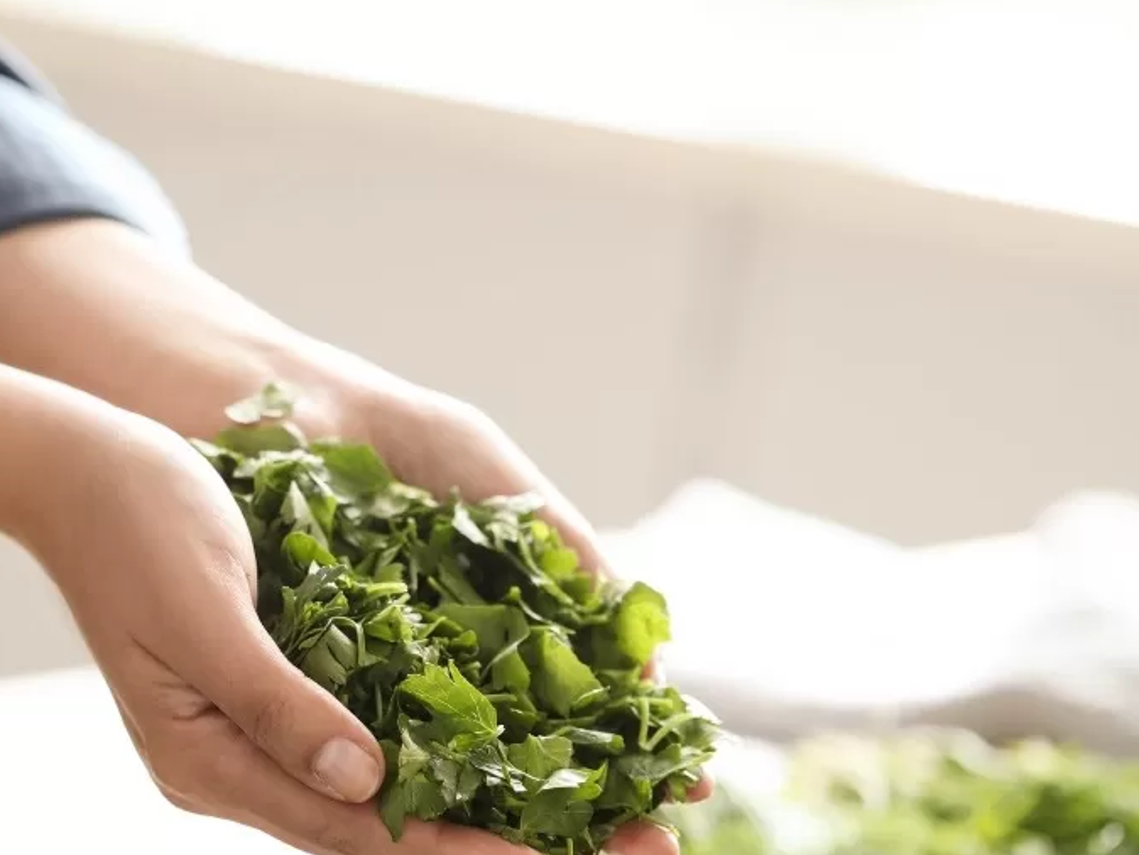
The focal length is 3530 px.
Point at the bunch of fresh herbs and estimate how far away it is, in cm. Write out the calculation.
Pixel: (467, 649)
Edges: (230, 430), (649, 815)
Size in the image = √((649 − 230)² + (815 − 430)²) = 569 px
True size ≈ 16.6 cm
Distance from the camera = focal length × true size ÷ size in the image = 3530 × 16.6 ÷ 569 = 103.0 cm
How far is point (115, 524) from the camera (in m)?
1.003
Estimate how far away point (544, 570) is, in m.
1.097
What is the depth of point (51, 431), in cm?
102.5
